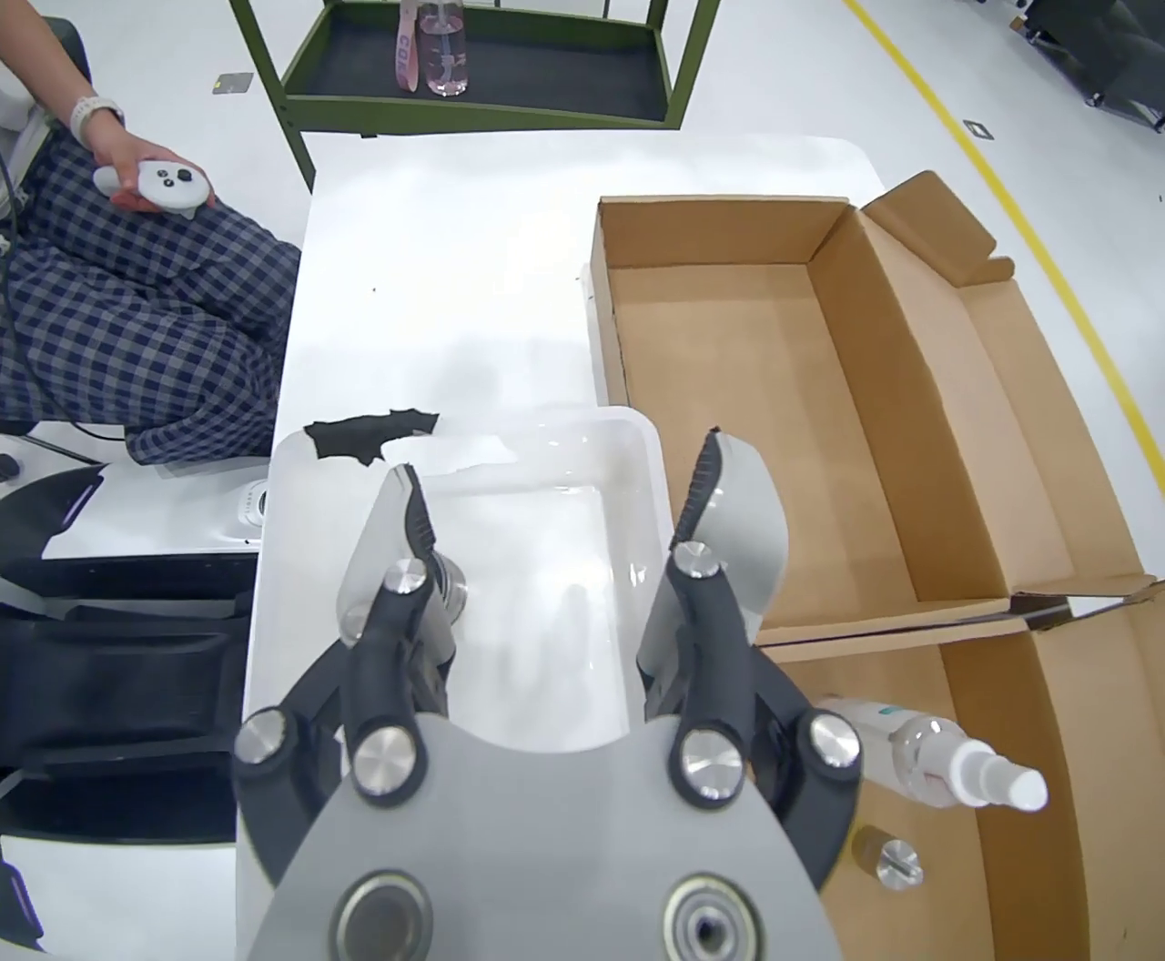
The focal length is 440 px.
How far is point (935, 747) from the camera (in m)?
0.173
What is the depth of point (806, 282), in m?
0.389
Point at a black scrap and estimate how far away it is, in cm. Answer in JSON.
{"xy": [363, 435], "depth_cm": 22.2}
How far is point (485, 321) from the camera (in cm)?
36.6
